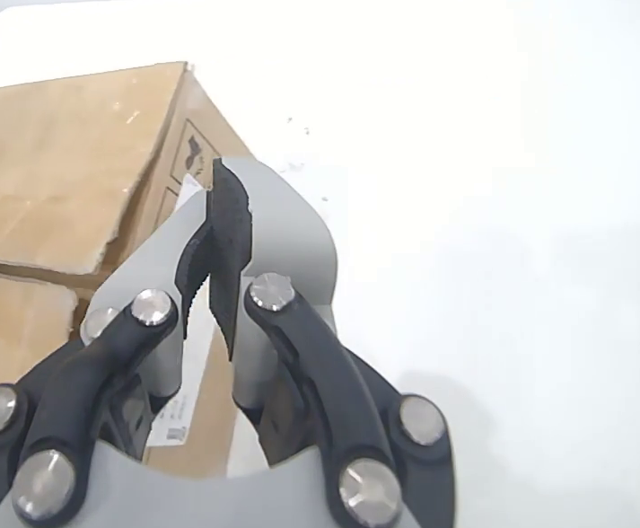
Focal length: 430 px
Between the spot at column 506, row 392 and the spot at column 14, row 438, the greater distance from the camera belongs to the spot at column 506, row 392.
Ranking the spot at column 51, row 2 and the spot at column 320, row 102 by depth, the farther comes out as the spot at column 51, row 2.
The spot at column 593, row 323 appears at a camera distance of 279 mm.
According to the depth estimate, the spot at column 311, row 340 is 83 mm from the camera.
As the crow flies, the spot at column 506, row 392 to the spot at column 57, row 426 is 265 mm.
